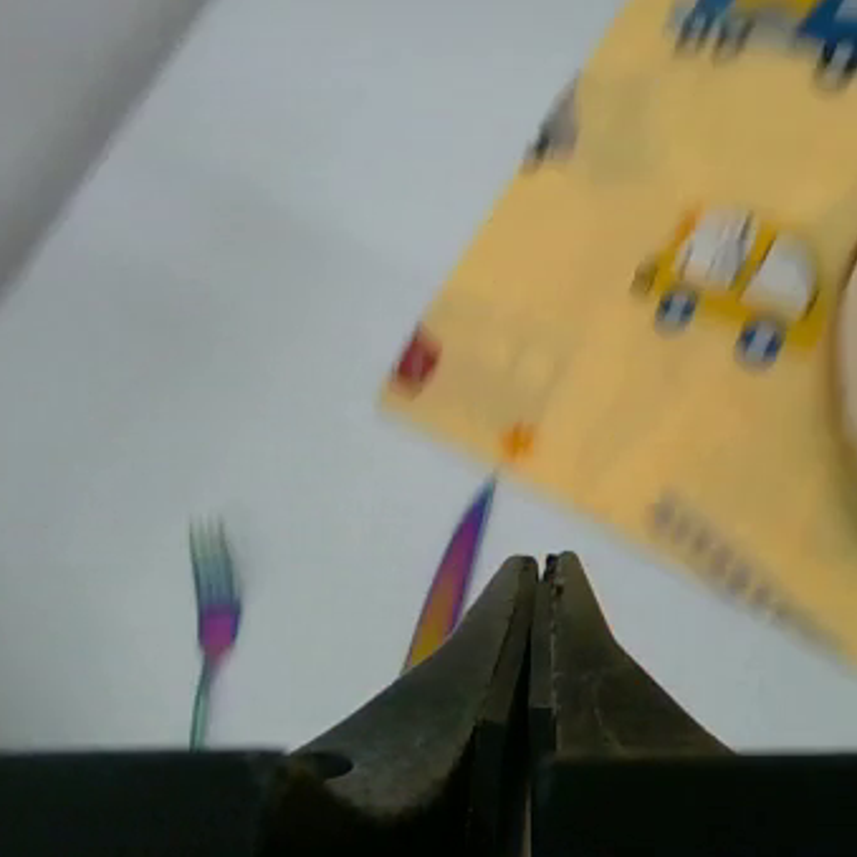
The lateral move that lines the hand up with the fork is 0.161 m to the left.
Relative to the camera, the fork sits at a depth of 0.458 m.
